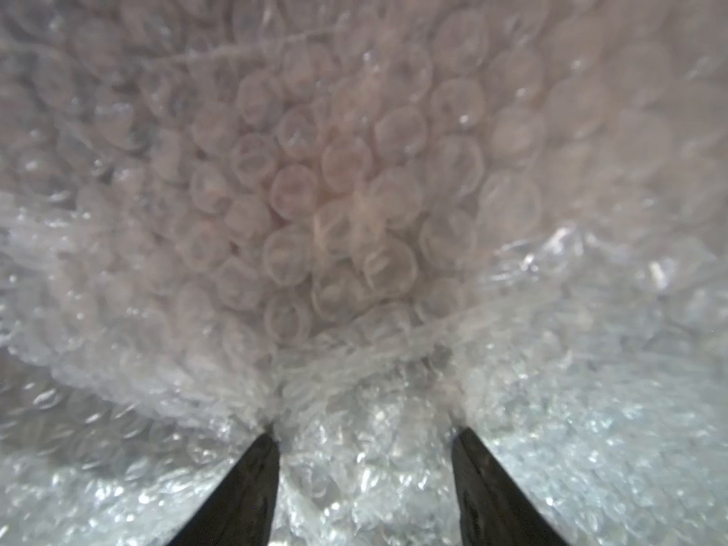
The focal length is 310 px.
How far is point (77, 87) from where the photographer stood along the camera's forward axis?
6.1cm

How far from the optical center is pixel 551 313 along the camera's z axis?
0.080 m

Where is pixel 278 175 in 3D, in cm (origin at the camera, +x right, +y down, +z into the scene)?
(-1.9, -2.0, 6.7)

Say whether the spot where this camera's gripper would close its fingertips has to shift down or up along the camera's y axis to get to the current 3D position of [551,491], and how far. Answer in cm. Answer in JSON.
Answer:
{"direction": "down", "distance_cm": 1.8}

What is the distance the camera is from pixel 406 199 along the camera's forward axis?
0.069 meters

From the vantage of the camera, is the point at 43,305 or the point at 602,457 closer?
the point at 43,305

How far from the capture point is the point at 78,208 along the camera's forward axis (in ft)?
0.226

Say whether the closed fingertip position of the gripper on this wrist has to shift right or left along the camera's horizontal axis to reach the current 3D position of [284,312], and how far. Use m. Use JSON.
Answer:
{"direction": "left", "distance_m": 0.021}

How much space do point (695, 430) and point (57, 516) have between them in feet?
0.666

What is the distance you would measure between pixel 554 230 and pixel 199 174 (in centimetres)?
8.2

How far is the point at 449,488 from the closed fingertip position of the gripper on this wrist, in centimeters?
3.2

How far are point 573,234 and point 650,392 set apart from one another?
0.188 ft

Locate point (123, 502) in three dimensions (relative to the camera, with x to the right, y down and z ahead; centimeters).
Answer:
(-7.6, 6.8, 9.7)

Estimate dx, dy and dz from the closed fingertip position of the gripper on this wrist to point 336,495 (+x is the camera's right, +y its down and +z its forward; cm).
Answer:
(-1.0, 1.7, 0.4)

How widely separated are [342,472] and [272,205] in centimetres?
7.9

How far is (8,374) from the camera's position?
0.271ft

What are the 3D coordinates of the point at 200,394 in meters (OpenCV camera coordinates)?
(-0.046, 0.032, 0.087)

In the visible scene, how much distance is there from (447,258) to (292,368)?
0.163ft

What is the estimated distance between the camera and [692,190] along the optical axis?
70mm

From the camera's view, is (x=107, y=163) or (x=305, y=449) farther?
(x=305, y=449)

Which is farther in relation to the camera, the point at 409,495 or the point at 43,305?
the point at 409,495

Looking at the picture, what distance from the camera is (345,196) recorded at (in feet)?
0.227

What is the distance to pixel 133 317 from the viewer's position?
0.079 metres

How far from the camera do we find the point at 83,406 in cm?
8.8

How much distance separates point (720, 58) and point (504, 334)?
69 millimetres
